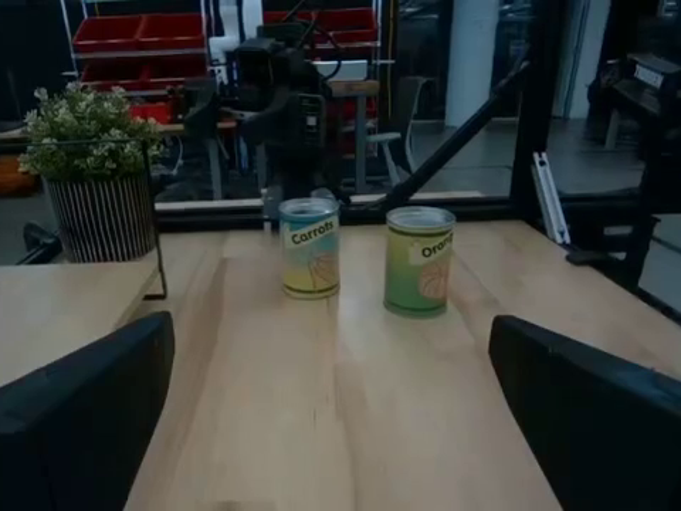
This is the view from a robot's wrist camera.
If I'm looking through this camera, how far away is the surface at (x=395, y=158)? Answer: Approximately 3323 mm.
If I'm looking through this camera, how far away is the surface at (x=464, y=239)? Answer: Approximately 701 mm.
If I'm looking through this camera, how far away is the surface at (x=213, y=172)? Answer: Approximately 3300 mm.
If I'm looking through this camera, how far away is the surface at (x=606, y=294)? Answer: Approximately 536 mm.
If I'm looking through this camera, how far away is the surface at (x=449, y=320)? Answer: Approximately 480 mm.
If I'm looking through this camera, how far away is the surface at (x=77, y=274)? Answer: Approximately 470 mm.
